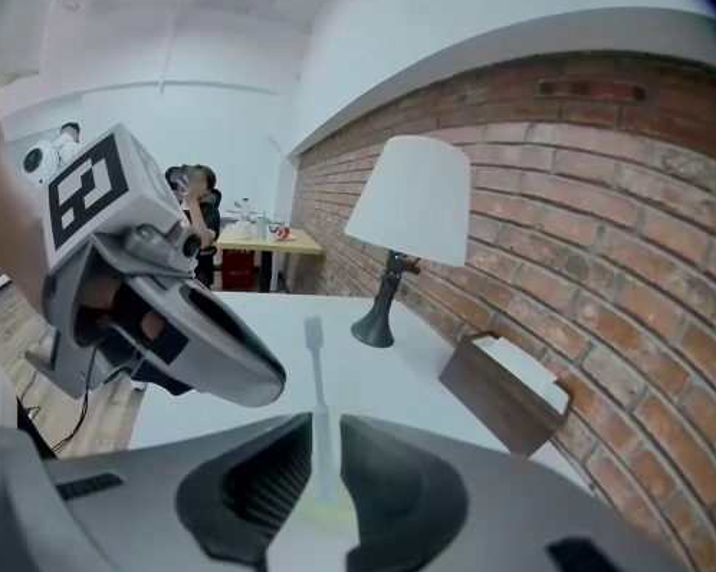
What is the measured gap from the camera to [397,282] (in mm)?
408

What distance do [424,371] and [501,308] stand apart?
21.0 centimetres

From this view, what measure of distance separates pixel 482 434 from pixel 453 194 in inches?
14.18

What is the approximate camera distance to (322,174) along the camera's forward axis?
1.418 metres

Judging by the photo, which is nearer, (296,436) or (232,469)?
(232,469)

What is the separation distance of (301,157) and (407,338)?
219.7 centimetres

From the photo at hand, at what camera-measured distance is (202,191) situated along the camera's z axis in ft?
3.353

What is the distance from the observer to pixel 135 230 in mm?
80

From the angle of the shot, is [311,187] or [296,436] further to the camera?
[311,187]

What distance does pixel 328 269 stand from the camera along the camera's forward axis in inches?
49.05

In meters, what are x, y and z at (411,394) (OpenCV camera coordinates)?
(0.091, 0.175, 0.324)

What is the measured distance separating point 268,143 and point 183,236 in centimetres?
242.5

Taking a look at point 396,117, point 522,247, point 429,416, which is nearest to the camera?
point 429,416

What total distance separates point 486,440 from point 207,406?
39.7 centimetres

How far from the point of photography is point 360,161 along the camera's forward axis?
97.0cm

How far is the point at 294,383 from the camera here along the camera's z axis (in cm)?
28.2

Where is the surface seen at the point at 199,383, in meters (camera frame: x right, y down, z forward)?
(-0.082, 0.049, 0.087)

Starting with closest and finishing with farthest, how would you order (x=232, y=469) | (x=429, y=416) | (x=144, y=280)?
(x=232, y=469) < (x=144, y=280) < (x=429, y=416)

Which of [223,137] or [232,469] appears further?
[223,137]

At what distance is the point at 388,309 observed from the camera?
1.427 feet

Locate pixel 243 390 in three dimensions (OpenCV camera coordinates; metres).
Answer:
(-0.062, 0.057, 0.099)

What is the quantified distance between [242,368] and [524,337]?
0.470m

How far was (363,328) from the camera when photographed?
44.2cm
